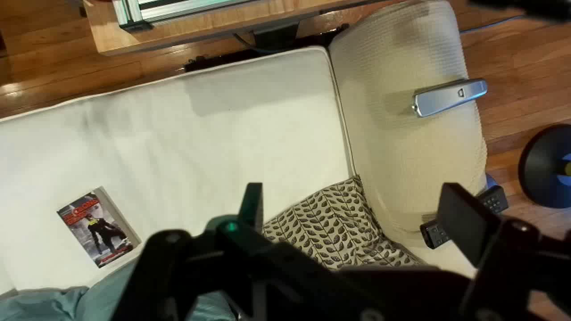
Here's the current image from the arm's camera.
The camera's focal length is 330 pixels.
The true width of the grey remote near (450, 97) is 1.9 inches.
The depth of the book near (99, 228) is 31.5 inches.
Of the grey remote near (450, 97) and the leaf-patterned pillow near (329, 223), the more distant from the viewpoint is the leaf-patterned pillow.
